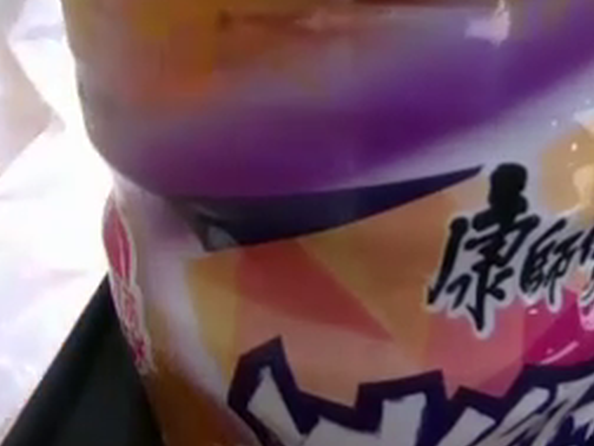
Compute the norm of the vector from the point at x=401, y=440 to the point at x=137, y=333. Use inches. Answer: 1.2 inches
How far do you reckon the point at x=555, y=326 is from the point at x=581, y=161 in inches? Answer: 0.6 inches
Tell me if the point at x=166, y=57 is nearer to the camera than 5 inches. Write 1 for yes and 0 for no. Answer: 1
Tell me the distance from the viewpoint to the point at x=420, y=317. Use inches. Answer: 2.7 inches
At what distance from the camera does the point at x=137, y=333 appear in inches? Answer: 3.2 inches
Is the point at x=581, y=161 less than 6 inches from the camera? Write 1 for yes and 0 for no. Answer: 1
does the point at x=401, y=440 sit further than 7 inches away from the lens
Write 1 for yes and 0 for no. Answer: 0
